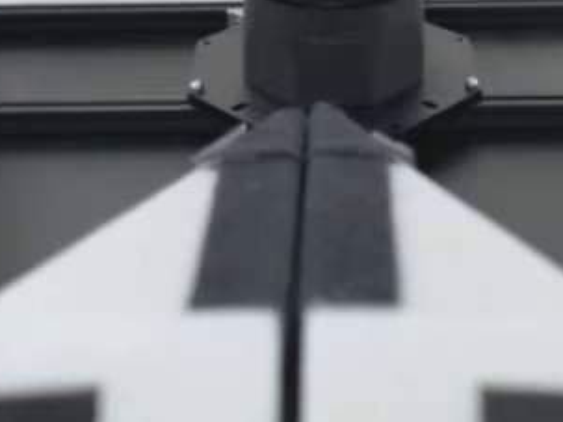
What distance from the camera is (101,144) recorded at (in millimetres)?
839

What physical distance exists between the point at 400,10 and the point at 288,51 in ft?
0.251

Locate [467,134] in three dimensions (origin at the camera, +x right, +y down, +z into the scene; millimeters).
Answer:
(131, -54, 834)

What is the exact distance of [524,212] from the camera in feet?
2.435

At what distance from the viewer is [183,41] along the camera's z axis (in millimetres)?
996

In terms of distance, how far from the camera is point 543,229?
72.4 cm

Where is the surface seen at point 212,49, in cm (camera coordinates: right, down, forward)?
(-5.3, -12.4, 90.2)

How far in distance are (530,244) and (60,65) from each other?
436mm

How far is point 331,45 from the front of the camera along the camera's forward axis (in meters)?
0.754

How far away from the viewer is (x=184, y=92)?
0.912m

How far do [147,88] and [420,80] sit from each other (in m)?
0.227

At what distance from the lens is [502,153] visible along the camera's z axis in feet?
2.653

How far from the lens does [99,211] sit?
75.6 centimetres

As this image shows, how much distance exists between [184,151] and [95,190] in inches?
2.99

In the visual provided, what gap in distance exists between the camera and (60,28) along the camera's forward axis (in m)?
1.018

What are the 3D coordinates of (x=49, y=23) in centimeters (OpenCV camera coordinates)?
(-20.0, -16.2, 101.7)
